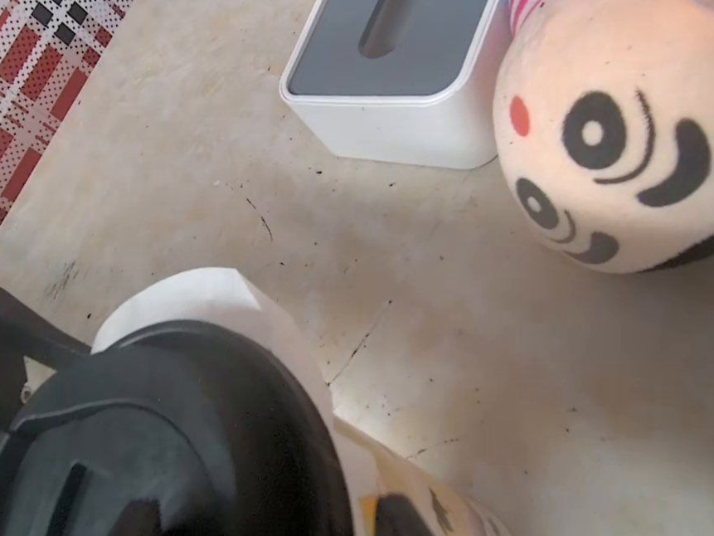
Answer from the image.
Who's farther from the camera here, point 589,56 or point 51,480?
point 589,56

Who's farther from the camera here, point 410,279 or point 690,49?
point 410,279

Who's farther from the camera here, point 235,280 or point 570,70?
point 570,70

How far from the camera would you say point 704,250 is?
roughly 22.9 centimeters

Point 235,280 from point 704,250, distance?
roughly 18.0 centimeters

